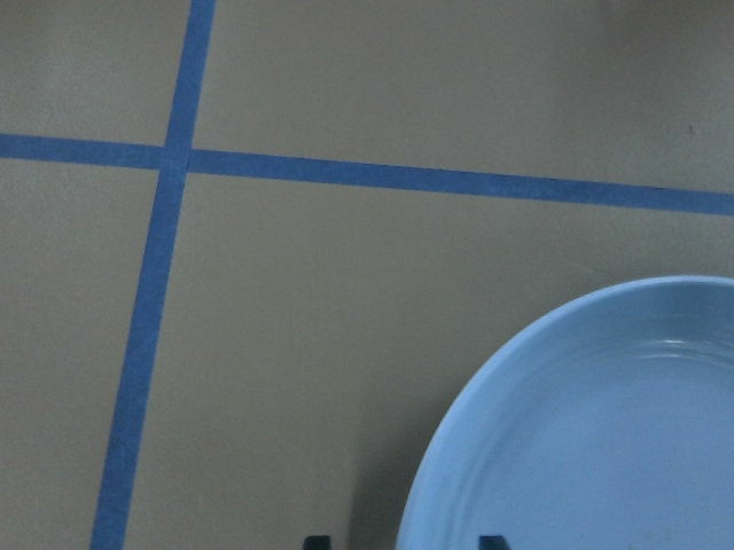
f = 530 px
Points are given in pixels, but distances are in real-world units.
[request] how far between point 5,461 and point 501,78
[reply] 8.9 inches.
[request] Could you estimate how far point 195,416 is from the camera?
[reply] 6.9 inches.
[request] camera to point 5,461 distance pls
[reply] 6.6 inches.
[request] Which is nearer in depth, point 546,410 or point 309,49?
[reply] Point 546,410.
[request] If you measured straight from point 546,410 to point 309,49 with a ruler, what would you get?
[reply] 6.5 inches.
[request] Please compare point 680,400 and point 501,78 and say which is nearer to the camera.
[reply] Point 680,400.
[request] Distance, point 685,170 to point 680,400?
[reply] 3.7 inches.
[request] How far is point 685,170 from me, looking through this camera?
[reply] 8.4 inches.
